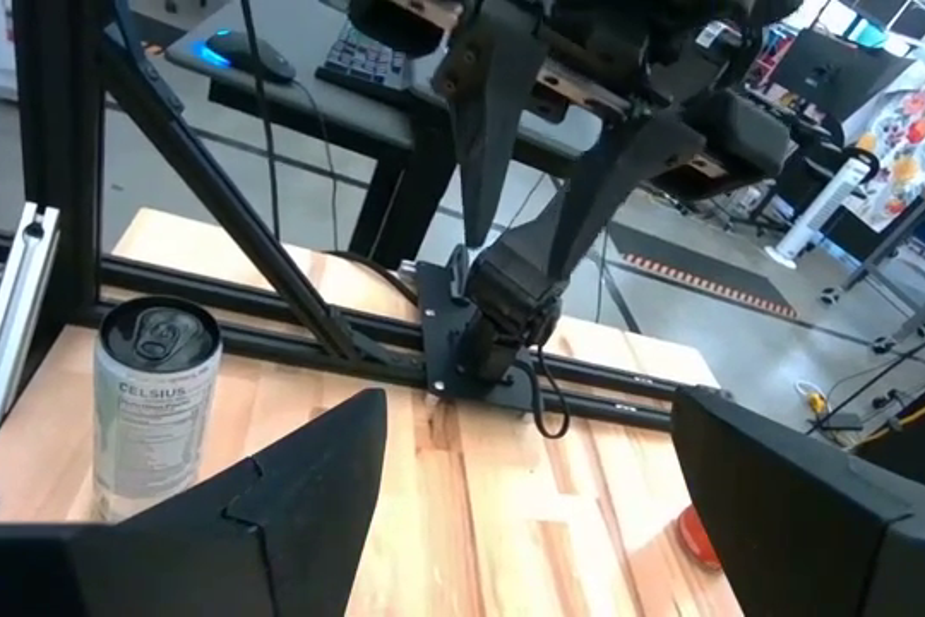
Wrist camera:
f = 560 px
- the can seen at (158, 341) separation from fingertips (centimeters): 24
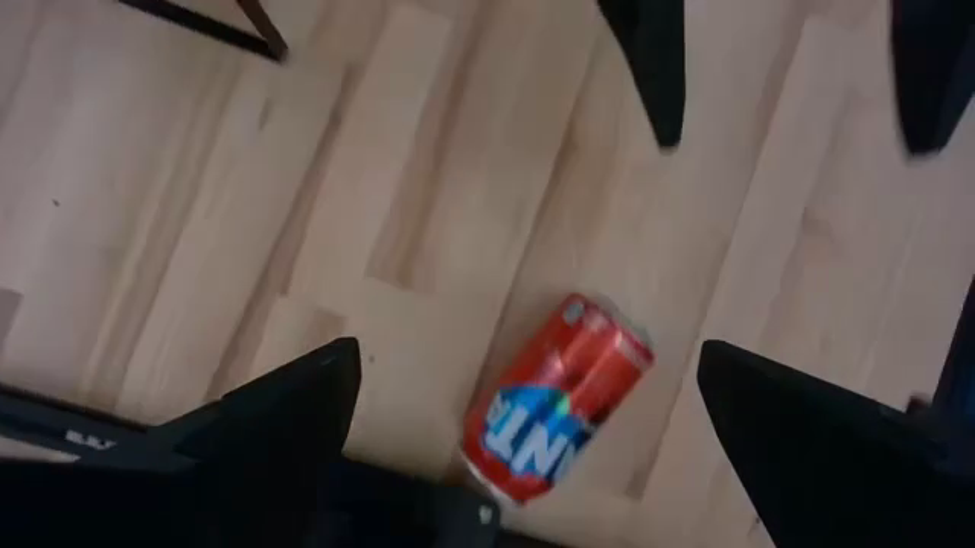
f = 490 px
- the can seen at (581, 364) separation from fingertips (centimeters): 17
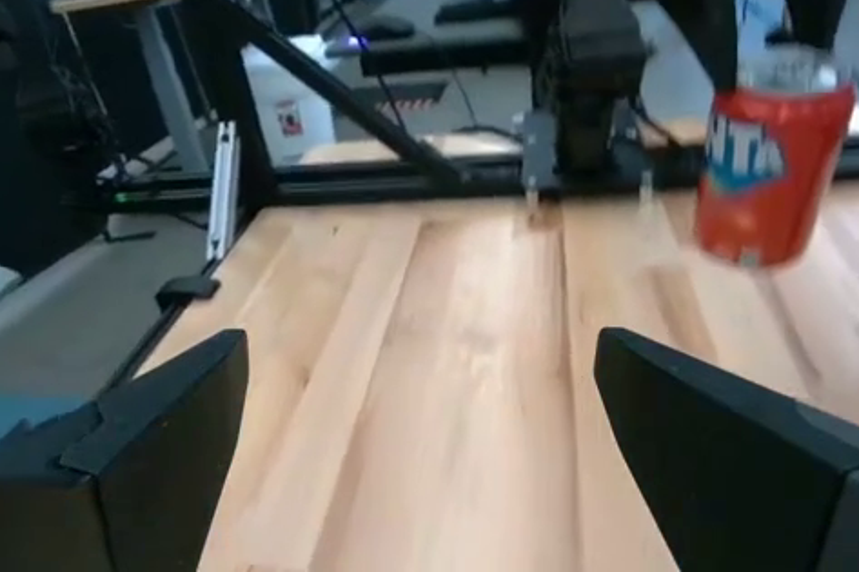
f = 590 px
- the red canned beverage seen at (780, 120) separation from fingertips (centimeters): 29
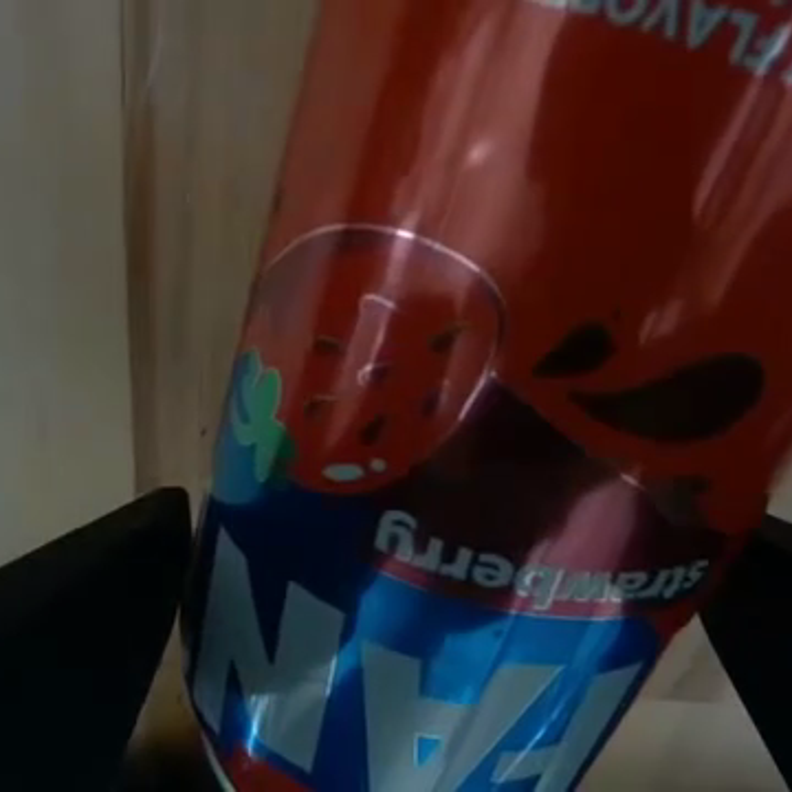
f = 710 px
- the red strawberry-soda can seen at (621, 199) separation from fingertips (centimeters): 6
